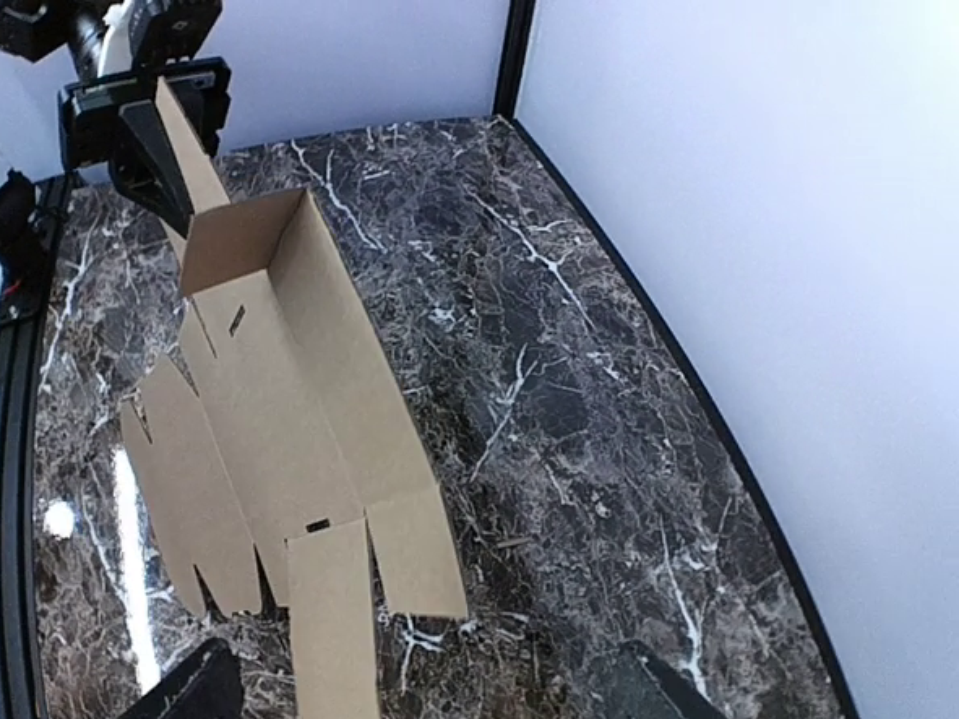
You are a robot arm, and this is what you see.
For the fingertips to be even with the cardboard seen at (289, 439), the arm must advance 0.146 metres.
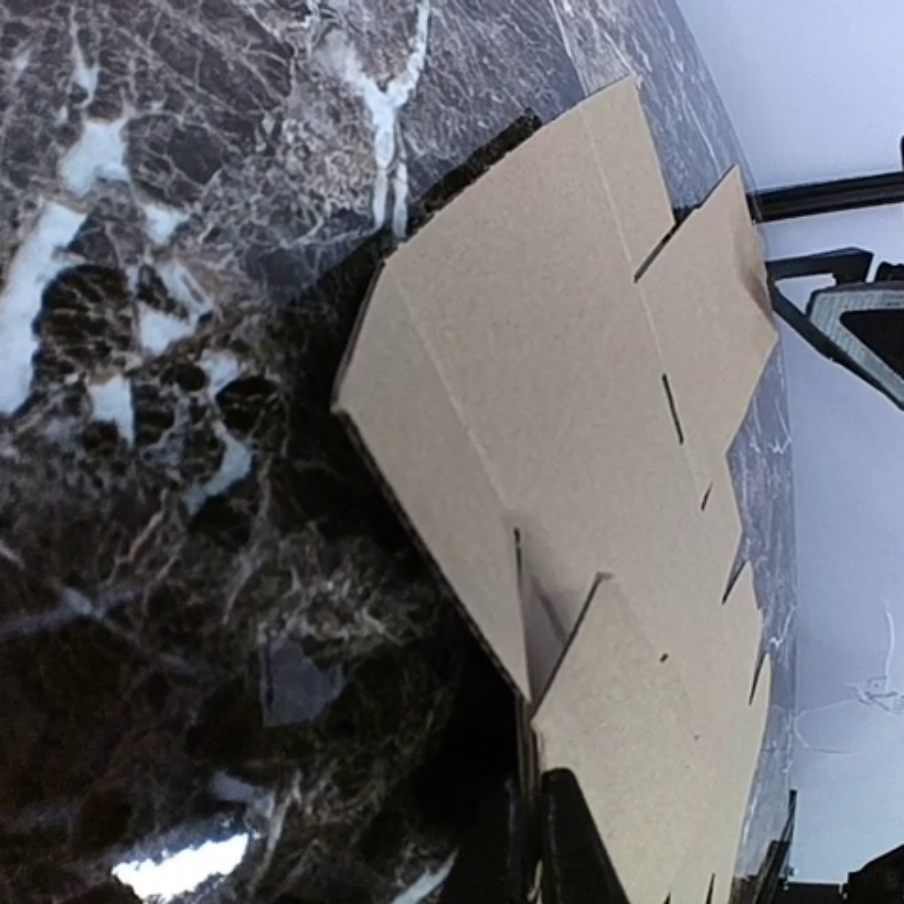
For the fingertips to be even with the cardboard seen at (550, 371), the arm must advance 0.071 metres.
